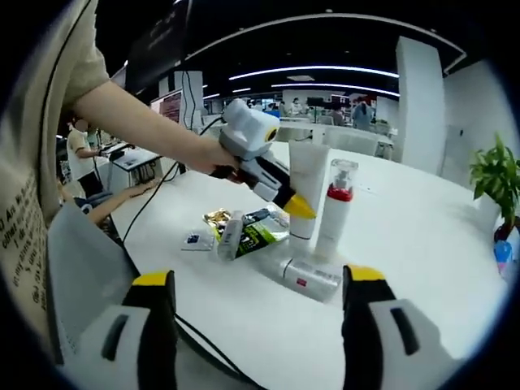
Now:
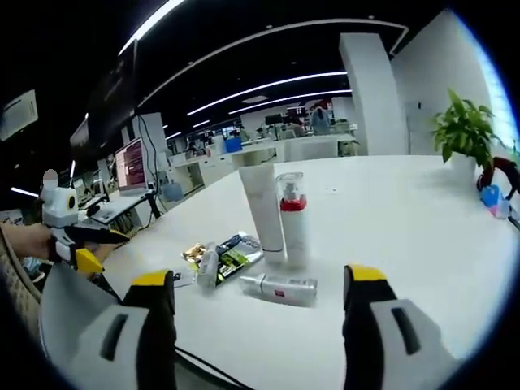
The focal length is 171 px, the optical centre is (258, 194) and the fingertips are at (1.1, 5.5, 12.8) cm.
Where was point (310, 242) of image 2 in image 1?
[341, 236]
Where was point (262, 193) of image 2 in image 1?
[308, 173]
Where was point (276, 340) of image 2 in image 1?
[286, 331]
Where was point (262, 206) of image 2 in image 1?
[304, 187]
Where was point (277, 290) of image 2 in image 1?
[300, 279]
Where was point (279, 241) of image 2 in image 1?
[310, 228]
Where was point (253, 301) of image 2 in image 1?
[271, 284]
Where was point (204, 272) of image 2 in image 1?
[226, 241]
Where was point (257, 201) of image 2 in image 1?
[301, 180]
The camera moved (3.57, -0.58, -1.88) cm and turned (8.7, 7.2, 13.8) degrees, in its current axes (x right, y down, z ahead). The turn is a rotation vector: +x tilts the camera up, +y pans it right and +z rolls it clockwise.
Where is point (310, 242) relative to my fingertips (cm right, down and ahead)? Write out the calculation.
Match in image 1: (341, 236)
Lens distortion: too large to triangulate
Depth ≈ 34.6 cm
Right of the camera ≈ 11.3 cm
Down from the camera ≈ 10.3 cm
Offset = (right, down, depth) − fingertips = (11.3, 10.3, 34.6) − (1.1, 5.5, 12.8) = (10.2, 4.8, 21.8) cm
Is that point where the fingertips would close? no
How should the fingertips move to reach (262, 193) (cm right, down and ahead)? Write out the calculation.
Match in image 1: (308, 173)
Lens distortion: too large to triangulate
Depth ≈ 26.6 cm
Right of the camera = (x − centre x) × depth ÷ focal length = (262 − 258) × 26.6 ÷ 171 = 0.6 cm
Down from the camera = (y − centre y) × depth ÷ focal length = (193 − 194) × 26.6 ÷ 171 = -0.2 cm
Offset = (right, down, depth) − fingertips = (0.6, -0.2, 26.6) − (1.1, 5.5, 12.8) = (-0.5, -5.7, 13.8) cm
Is that point where the fingertips would close? no
